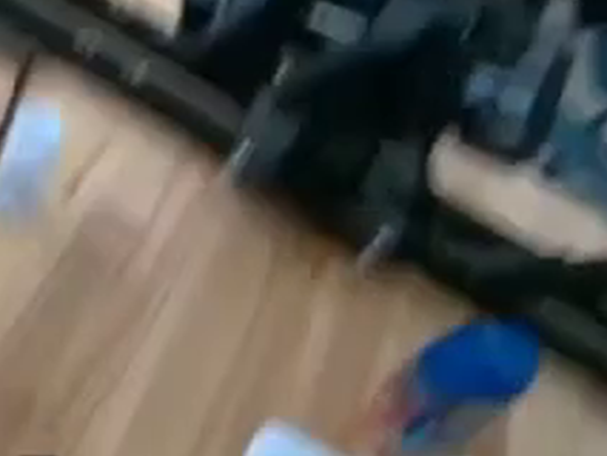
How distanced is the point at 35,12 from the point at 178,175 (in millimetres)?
144

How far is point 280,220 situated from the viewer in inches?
24.30

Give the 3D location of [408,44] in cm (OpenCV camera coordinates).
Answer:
(4.0, -7.1, 38.4)

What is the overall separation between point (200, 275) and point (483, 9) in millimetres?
230

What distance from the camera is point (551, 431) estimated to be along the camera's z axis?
0.612 meters

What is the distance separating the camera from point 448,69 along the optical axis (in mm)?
399

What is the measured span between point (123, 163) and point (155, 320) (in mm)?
118

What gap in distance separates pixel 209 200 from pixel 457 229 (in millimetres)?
182

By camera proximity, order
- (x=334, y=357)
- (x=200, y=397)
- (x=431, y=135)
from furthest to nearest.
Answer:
1. (x=334, y=357)
2. (x=200, y=397)
3. (x=431, y=135)

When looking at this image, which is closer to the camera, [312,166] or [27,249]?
[27,249]

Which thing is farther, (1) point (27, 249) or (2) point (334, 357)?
(2) point (334, 357)

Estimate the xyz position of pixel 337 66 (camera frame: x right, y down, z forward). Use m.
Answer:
(0.013, -0.069, 0.418)

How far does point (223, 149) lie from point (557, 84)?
25.8 centimetres

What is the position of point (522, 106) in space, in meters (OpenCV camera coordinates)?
(0.093, -0.051, 0.428)

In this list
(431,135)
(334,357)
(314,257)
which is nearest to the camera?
(431,135)

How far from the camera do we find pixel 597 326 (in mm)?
682

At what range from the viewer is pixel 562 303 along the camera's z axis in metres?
0.680

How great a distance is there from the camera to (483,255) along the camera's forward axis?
0.652 metres

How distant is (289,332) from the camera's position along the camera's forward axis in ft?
1.822

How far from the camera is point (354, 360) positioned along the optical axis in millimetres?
568

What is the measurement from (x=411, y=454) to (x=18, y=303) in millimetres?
241

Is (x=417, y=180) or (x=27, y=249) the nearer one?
(x=27, y=249)

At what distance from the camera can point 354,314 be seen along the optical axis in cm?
59.2
